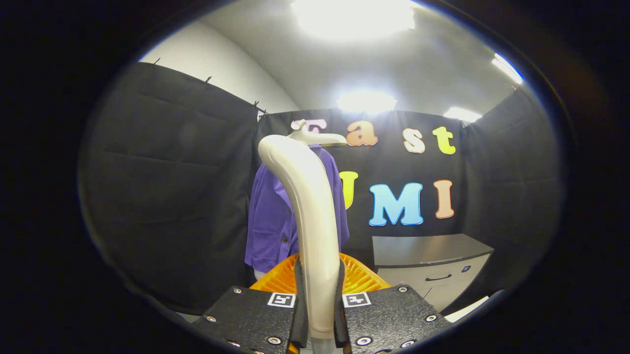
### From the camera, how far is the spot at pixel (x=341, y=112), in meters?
1.159 m.

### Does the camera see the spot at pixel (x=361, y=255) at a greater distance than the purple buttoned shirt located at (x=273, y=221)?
Yep.

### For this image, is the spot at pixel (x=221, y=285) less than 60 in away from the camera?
Yep.

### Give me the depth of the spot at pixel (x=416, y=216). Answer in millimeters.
862 mm.

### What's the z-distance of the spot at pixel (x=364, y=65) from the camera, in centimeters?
168.7 cm.

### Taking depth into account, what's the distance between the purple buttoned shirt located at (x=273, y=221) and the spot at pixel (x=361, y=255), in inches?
25.0 in.

